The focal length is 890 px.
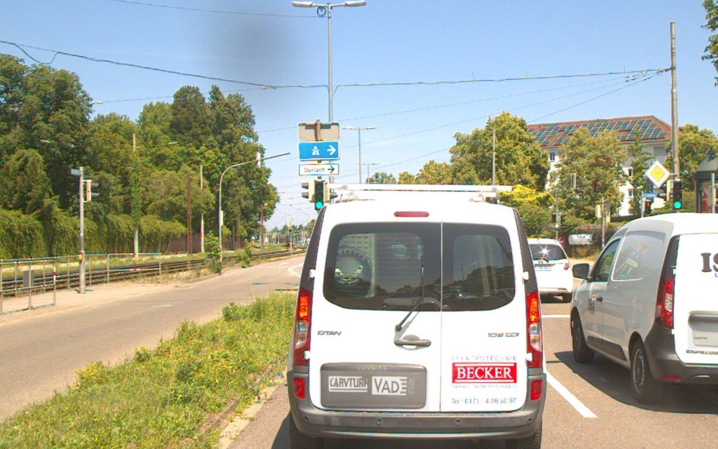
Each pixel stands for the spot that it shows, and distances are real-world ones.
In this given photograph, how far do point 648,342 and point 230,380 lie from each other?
12.8ft

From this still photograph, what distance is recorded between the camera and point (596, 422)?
741 cm

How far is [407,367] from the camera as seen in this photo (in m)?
5.48

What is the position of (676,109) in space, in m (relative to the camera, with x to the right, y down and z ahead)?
(14.46, -5.00, 39.85)

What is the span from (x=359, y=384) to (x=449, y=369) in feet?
1.85

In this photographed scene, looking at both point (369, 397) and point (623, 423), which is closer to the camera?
point (369, 397)

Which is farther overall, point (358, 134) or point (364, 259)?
point (358, 134)

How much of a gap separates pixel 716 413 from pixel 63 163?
67107 millimetres

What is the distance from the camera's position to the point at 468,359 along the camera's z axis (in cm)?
557

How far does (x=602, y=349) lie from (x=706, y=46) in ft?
111

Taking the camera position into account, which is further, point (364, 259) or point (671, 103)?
point (671, 103)

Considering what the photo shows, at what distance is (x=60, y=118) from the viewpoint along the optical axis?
6511 centimetres

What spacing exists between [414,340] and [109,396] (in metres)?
3.18

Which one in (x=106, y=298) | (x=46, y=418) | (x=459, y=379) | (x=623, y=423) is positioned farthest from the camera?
(x=106, y=298)

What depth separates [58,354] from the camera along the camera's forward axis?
12.4 meters

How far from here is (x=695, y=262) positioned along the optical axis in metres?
7.78

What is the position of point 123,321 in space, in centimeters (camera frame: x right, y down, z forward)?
(-455, 179, 1762)

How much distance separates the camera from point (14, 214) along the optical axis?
53.2 meters

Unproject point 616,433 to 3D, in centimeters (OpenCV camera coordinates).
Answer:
(207, 160, 705)

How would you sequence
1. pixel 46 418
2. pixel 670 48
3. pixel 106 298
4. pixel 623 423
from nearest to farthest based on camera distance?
1. pixel 46 418
2. pixel 623 423
3. pixel 106 298
4. pixel 670 48

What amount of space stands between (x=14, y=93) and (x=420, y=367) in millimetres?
66765

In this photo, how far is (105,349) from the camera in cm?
1288

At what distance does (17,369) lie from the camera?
36.2ft
